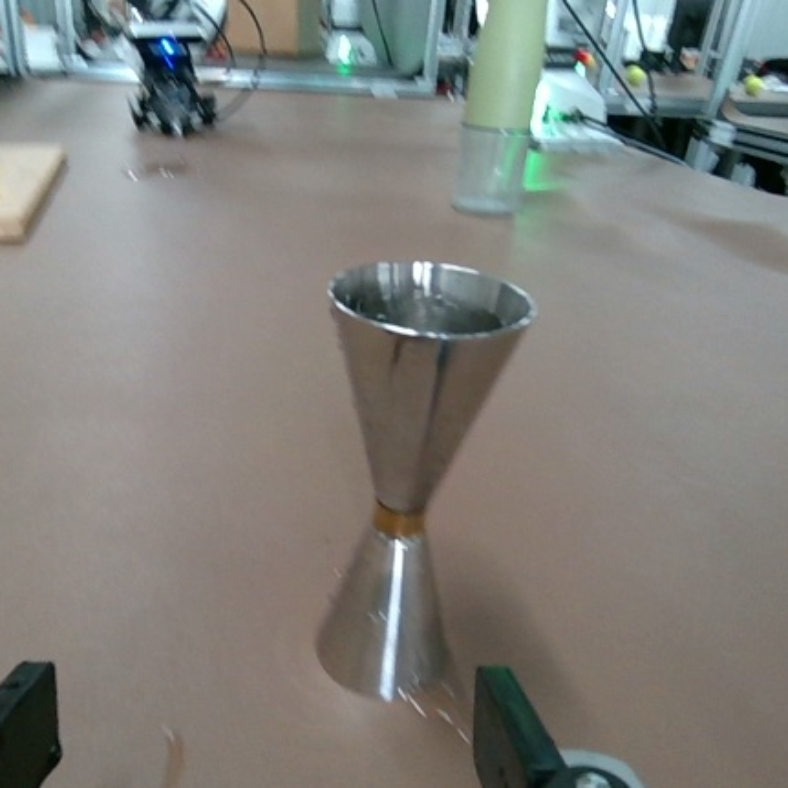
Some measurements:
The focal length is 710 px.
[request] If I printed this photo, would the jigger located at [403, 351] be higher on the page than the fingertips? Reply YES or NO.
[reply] YES.
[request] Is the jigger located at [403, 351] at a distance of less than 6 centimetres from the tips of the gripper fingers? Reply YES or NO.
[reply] NO.
